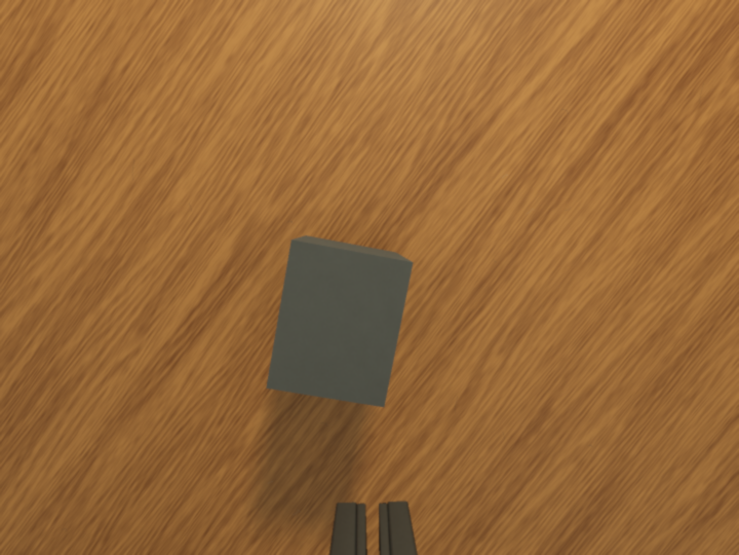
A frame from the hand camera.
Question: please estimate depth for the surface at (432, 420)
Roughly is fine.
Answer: Somewhere near 10in.

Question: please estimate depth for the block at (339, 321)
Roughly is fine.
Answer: Somewhere near 7in.

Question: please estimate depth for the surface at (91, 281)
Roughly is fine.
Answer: Somewhere near 9in.

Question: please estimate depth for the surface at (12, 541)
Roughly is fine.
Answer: Somewhere near 10in.

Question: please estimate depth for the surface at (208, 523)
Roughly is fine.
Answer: Somewhere near 10in.

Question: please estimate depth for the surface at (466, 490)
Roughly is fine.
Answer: Somewhere near 10in.

